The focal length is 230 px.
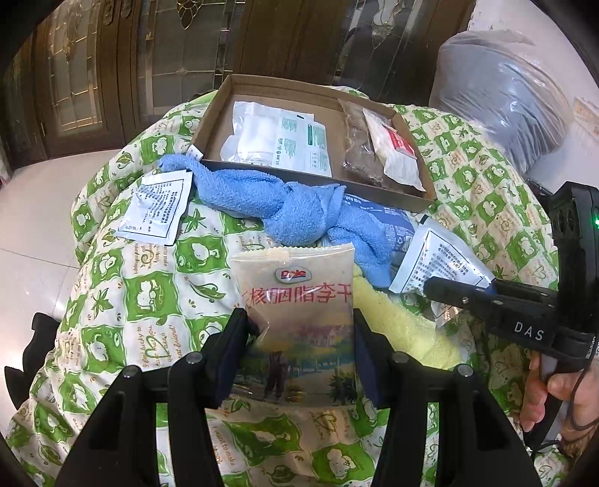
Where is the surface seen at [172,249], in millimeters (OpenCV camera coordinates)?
(-102, -3, 170)

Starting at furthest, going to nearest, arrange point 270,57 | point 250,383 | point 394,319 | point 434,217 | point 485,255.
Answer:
point 270,57 > point 434,217 > point 485,255 > point 394,319 > point 250,383

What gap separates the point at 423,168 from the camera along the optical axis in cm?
28.0

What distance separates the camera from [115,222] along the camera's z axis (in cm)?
17.7

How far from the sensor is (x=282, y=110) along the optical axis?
0.276 m

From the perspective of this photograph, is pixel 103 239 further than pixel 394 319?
Yes

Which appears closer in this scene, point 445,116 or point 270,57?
point 445,116

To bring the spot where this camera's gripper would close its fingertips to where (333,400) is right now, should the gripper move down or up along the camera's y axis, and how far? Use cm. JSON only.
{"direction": "down", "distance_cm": 3.1}

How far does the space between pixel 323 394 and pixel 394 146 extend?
28.2 cm

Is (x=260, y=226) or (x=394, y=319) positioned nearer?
(x=394, y=319)

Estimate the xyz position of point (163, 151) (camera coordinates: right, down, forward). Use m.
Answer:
(-0.159, -0.121, 0.221)

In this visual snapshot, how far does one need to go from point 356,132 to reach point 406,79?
94.8cm

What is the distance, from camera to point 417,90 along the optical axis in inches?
32.58

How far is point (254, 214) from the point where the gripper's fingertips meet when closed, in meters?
0.093

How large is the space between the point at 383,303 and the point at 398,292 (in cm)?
3.9

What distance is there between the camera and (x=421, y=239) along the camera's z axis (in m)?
0.163

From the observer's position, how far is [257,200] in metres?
0.180

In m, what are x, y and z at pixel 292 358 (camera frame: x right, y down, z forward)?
(-0.002, 0.046, 0.094)

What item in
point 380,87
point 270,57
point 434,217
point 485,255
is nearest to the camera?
point 485,255

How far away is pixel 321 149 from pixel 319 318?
21.9 centimetres

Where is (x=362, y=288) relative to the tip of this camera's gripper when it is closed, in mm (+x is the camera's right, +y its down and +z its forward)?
(47, -9, 30)

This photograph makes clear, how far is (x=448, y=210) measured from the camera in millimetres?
278

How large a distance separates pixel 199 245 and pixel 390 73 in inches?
45.28

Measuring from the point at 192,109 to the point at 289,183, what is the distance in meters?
0.213

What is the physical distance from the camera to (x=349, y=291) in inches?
4.20

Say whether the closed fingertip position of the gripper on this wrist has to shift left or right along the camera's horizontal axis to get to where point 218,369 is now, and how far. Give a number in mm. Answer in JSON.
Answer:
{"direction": "left", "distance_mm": 27}

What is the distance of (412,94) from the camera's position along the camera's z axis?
0.852m
